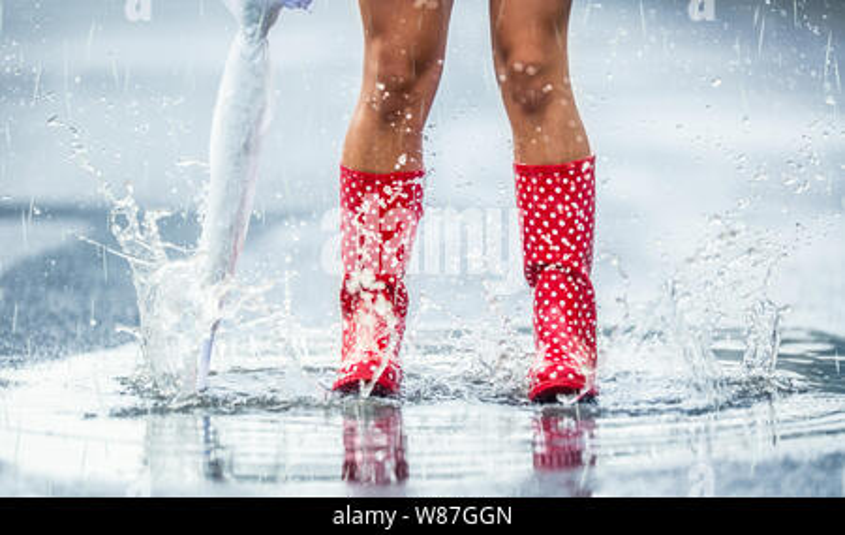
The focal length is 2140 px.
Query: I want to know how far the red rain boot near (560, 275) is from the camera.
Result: 328.2 cm
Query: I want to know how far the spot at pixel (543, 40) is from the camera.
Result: 325.3 cm
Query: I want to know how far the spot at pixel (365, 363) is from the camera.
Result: 322.5 cm
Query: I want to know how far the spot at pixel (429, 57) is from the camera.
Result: 329.4 cm
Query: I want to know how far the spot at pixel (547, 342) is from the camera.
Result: 321.9 cm
